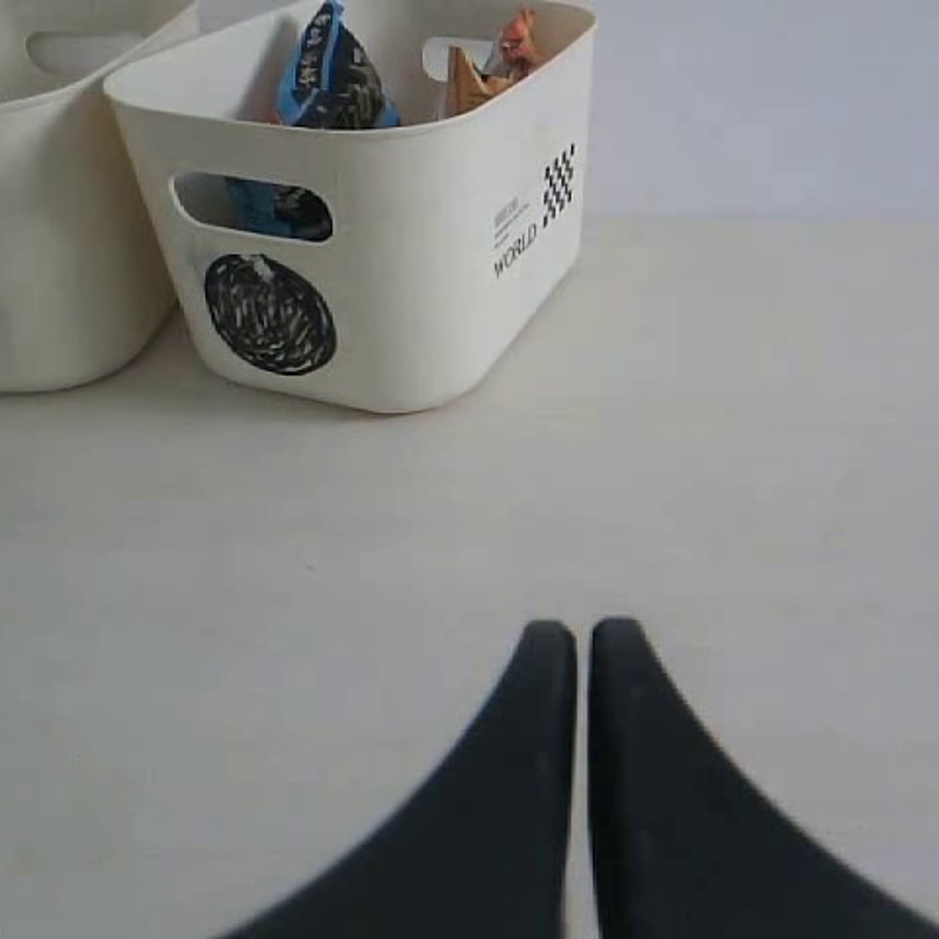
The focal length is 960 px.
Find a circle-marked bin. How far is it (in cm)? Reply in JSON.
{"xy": [388, 317], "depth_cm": 42.9}
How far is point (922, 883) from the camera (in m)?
0.28
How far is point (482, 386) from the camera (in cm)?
49.2
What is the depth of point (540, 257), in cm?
52.6
